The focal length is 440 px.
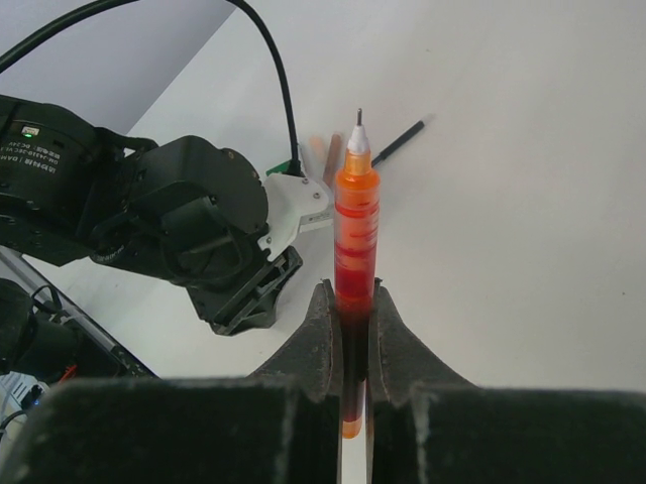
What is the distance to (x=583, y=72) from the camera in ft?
1.50

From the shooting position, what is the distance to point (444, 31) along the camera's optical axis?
0.58 meters

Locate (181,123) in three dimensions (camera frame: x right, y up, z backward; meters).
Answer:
(-0.227, 0.191, -0.721)

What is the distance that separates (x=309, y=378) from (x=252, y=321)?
36.0cm

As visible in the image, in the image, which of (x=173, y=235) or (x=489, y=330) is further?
(x=489, y=330)

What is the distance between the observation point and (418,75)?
559 millimetres

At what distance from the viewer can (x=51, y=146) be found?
0.25 metres

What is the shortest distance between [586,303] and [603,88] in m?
0.25

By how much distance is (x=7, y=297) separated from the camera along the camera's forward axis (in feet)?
1.55

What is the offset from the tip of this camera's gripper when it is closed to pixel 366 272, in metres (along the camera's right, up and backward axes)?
(-0.001, 0.010, 0.046)

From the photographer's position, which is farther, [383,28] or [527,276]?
[383,28]

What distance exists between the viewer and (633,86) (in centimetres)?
42.5

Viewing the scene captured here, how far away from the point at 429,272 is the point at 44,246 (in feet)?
1.01

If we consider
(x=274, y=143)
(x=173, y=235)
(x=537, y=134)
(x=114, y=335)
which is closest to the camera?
(x=173, y=235)

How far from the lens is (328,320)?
10.7 centimetres

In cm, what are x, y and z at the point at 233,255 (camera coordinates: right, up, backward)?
(-6.3, -1.0, -31.8)

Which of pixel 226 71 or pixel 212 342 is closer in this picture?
pixel 212 342

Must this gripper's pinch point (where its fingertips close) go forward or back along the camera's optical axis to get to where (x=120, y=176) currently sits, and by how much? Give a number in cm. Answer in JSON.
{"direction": "forward", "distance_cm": 12.6}

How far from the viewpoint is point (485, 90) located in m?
0.50

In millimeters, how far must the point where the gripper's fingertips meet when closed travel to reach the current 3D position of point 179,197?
144

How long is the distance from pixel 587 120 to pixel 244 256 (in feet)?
1.23

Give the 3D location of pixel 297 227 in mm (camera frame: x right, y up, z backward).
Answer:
(-19, 11, -344)

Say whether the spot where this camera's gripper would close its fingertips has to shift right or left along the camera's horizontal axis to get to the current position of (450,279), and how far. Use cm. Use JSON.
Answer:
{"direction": "right", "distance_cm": 11.0}

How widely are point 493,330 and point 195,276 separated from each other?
250 millimetres

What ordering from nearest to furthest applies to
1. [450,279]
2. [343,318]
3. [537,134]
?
[343,318], [450,279], [537,134]

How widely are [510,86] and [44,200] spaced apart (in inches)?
18.56

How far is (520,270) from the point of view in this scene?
382mm
